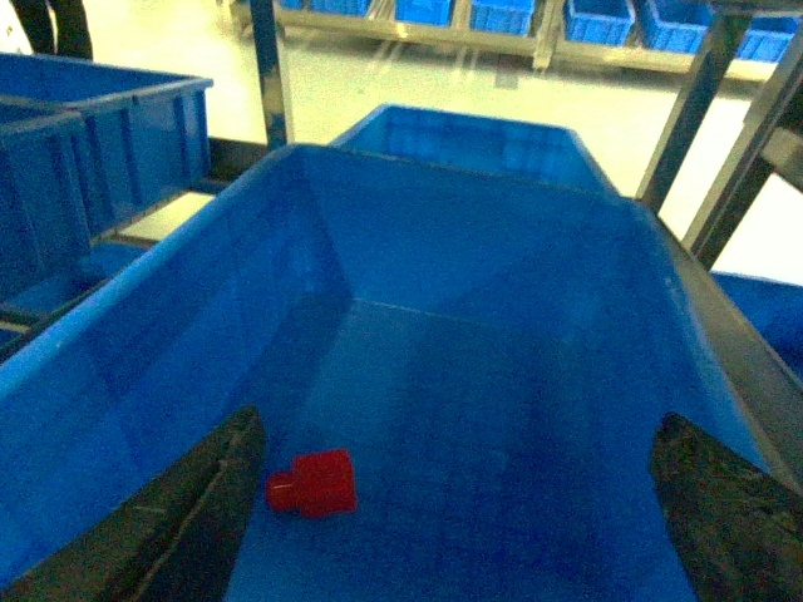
[request] Give me the range from the camera to the red block seen at column 315, row 482.
[reply] approx. 0.342 m
[request] You're trying to reach the red block seen at column 315, row 482. Move left or right?
[reply] left
[request] Based on the hand-eye camera, up or down to aim at the red block seen at column 315, row 482?
[reply] down
